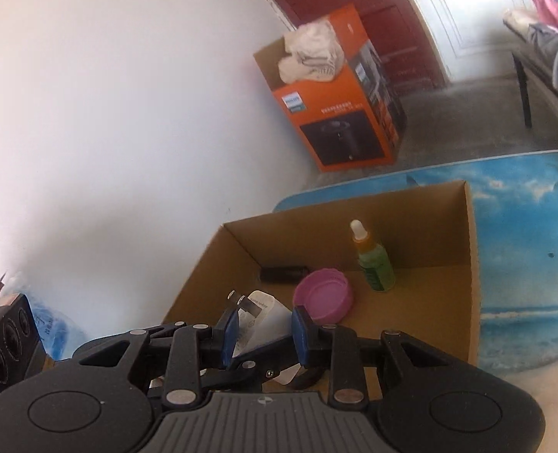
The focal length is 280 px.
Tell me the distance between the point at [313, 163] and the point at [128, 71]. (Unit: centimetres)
Around 106.3 cm.
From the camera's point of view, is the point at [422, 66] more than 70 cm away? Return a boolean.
True
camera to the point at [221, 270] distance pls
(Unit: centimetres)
That's 36.8 cm.
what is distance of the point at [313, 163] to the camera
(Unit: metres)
Roughly 1.567 m.
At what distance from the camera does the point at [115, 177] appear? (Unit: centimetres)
It's about 77.4 cm away.
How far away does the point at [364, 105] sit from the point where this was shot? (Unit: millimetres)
About 1084 mm from the camera.
